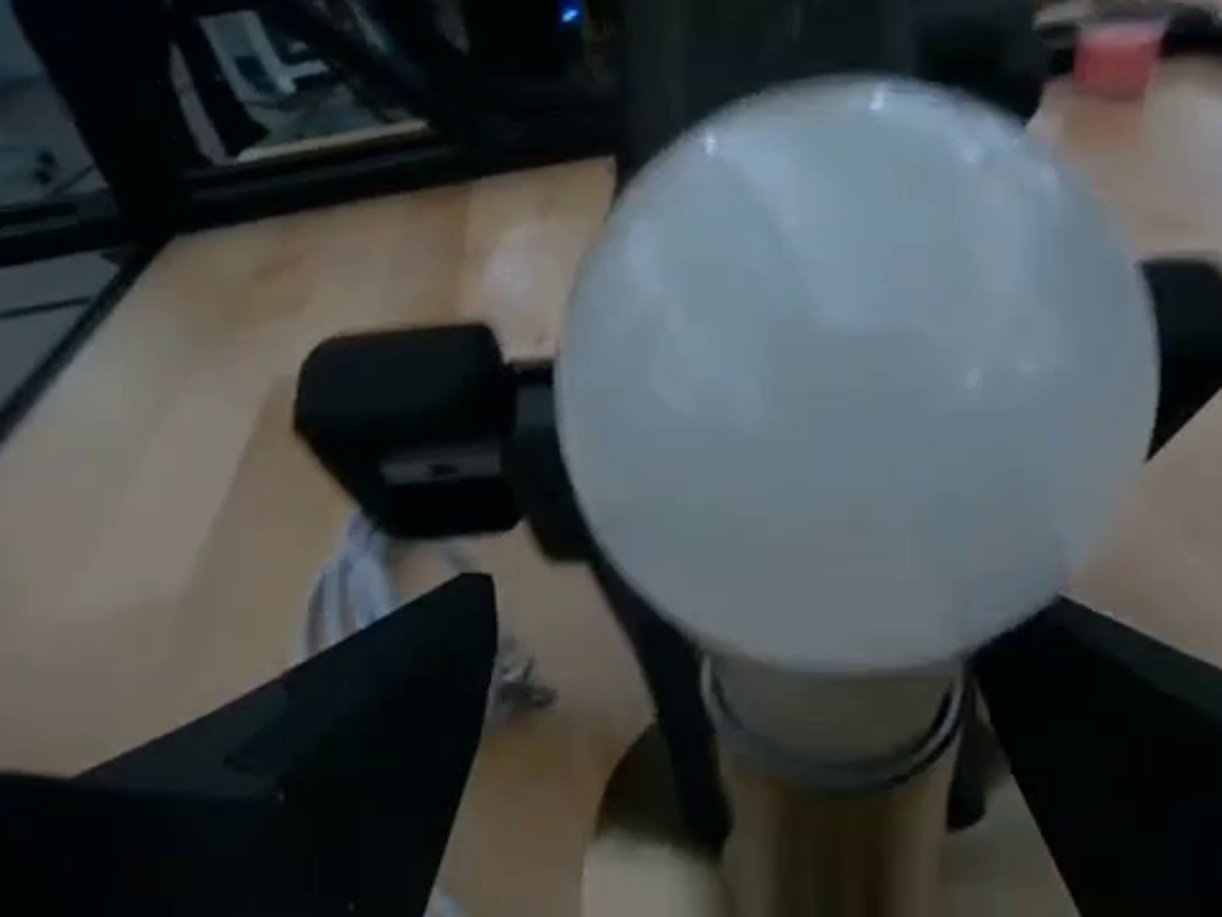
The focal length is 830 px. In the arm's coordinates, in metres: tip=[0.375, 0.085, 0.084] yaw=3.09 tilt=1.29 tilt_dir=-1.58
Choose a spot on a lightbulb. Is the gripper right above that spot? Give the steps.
Lightbulb: pixel (854, 383)
Spot straight below the gripper: below the image
Error right in the image ≈ 0.013 m
Error up in the image ≈ -0.018 m (as if seen from straight overhead; perspective puts the point's pixel above the landing spot)
Image right, in the arm's axes = (cos(yaw), sin(yaw)) = (cos(3.09), sin(3.09)) = (-0.999, 0.052)
Image up, in the arm's axes = (-sin(yaw), cos(yaw)) = (-0.052, -0.999)
Move = error right * image right + error up * image up = 0.013 * (-0.999, 0.052) + (-0.018) * (-0.052, -0.999) = (-0.012, 0.019) m
Target = tip + move = (0.375, 0.085) + (-0.012, 0.019) = (0.363, 0.104) m
Length of the move = sqrt((-0.012)^2 + 0.019^2) = 0.022 m
Lined up (within 0.02 m)? 0.022 >= 0.02, so no
